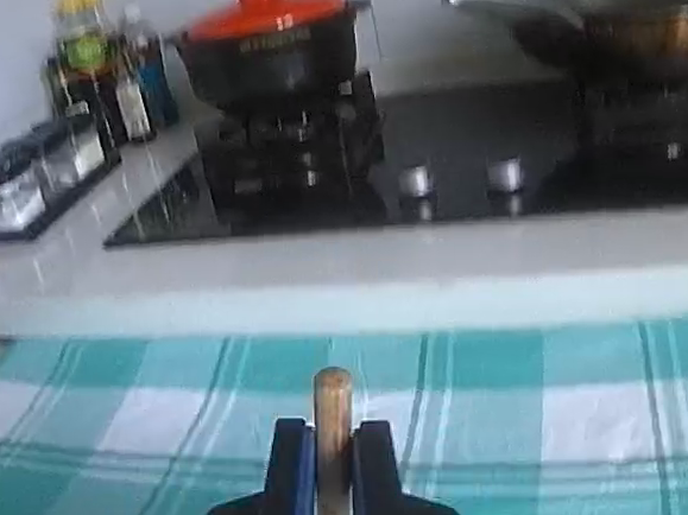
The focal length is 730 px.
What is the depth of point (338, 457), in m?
0.117
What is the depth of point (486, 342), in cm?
57.1
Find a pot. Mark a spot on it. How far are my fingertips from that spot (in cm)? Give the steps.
Where the fingertips would meet: pixel (333, 447), depth ≈ 12.9 cm
Pot: pixel (277, 44), depth ≈ 77.6 cm
Ahead = object depth - fingertip depth = 77.6 - 12.9 = 64.7 cm
Right of the fingertips ≈ -5.6 cm
Down from the fingertips ≈ -25.7 cm
Distance = √(ahead² + right² + down²) = √(64.7² + (-5.6)² + (-25.7)²) = 69.8 cm
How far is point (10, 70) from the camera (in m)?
0.973
